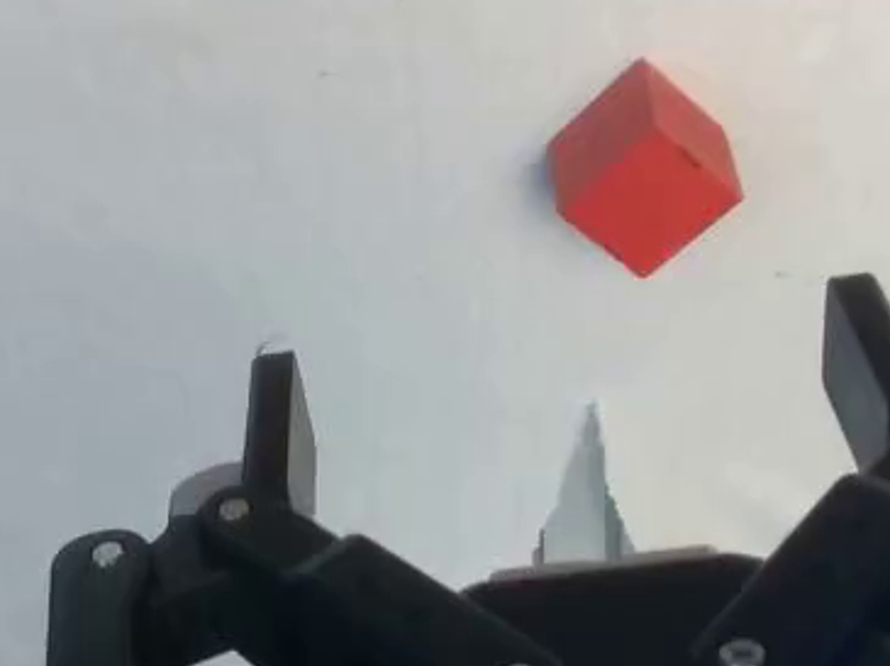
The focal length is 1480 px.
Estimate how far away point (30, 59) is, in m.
0.571
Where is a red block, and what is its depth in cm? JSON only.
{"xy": [640, 162], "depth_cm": 54.4}
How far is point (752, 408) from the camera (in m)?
0.695
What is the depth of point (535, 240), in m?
0.628
